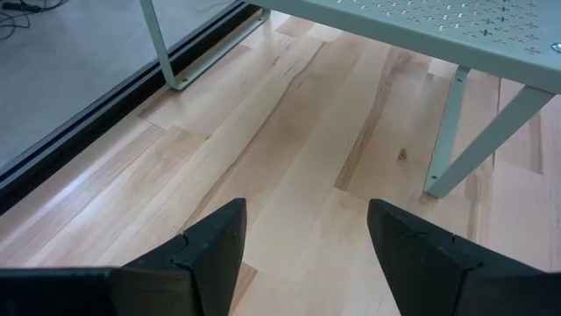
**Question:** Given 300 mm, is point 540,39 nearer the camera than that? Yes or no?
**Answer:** Yes

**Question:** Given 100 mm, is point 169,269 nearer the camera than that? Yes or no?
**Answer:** Yes

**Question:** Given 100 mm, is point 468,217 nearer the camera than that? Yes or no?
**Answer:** No

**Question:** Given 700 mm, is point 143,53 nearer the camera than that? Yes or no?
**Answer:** No

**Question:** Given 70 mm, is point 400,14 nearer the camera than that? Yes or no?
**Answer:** No

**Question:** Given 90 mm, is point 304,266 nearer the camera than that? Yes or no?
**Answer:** No

